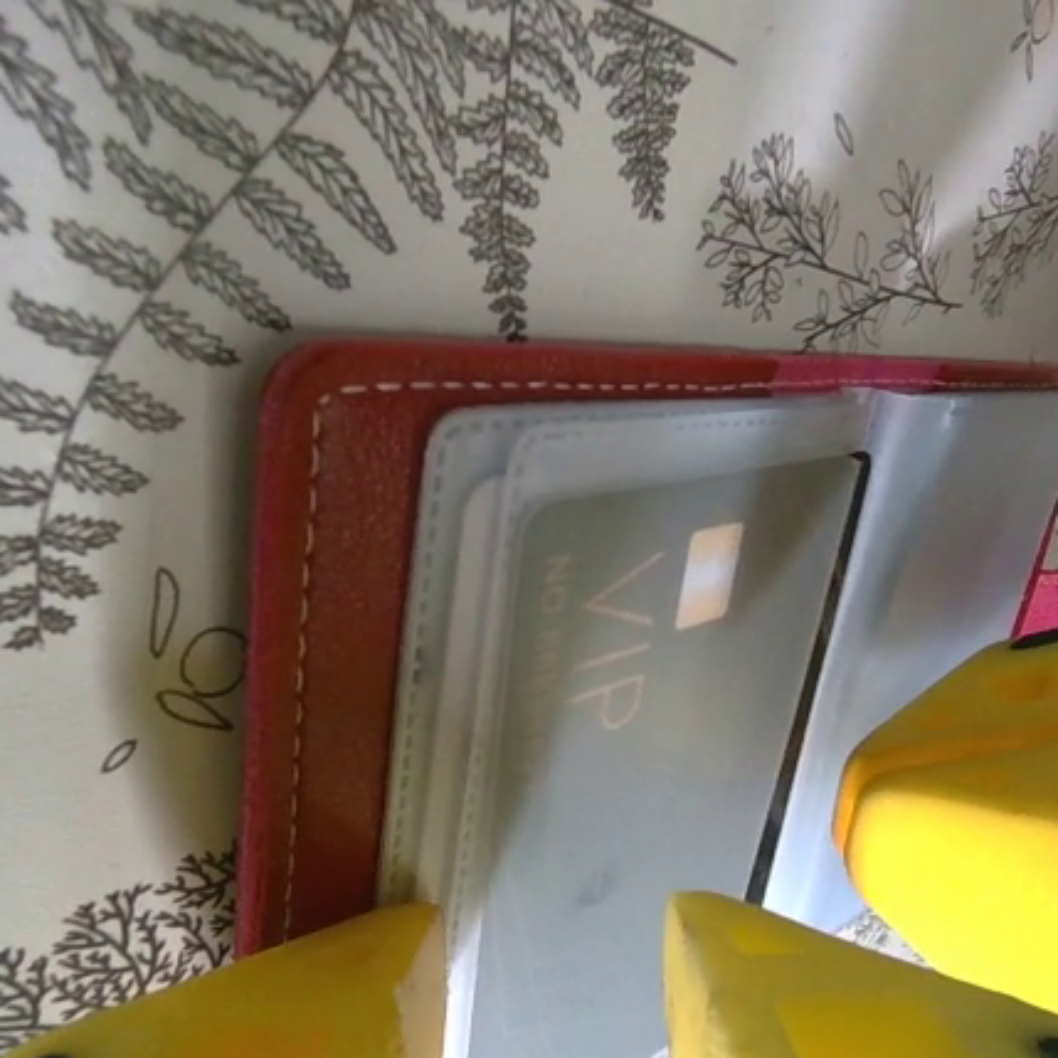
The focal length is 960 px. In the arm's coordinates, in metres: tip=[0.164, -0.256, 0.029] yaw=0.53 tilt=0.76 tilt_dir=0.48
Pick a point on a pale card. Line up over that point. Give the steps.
Pale card: pixel (652, 716)
Where the gripper would land: (492, 894)
Gap right in the picture ~ 0.024 m
Gap up in the picture ~ 0.011 m
Picture right, in the arm's axes = (cos(yaw), sin(yaw)) = (cos(0.53), sin(0.53)) = (0.863, 0.506)
Picture up, in the arm's axes = (-sin(yaw), cos(yaw)) = (-0.506, 0.863)
Move = gap right * picture right + gap up * picture up = 0.024 * (0.863, 0.506) + 0.011 * (-0.506, 0.863) = (0.015, 0.022) m
Goal = tip + move = (0.164, -0.256) + (0.015, 0.022) = (0.179, -0.234) m
Distance to move = sqrt(0.015**2 + 0.022**2) = 0.027 m
Lined up already (within 0.02 m)? 0.027 >= 0.02, so no
